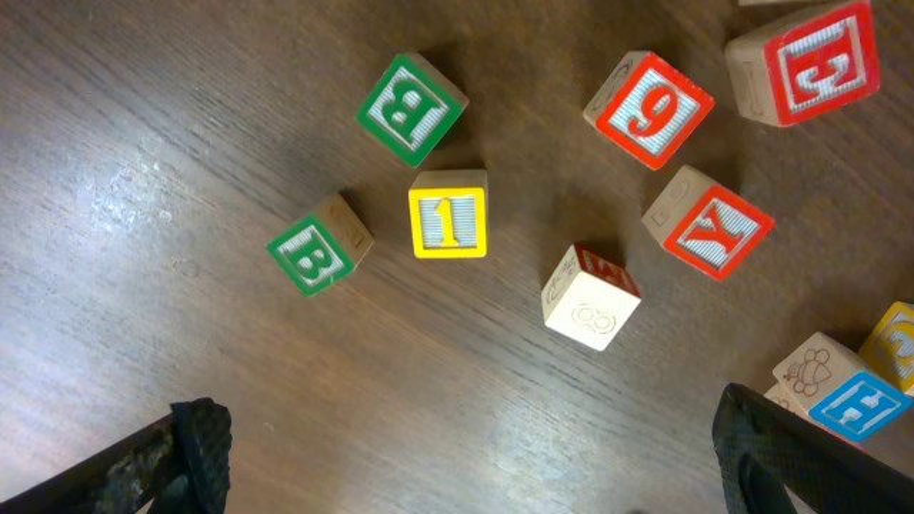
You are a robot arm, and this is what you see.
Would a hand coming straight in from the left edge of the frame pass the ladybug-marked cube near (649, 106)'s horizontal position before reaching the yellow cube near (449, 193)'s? no
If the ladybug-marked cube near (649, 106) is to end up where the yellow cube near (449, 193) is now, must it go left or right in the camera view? left
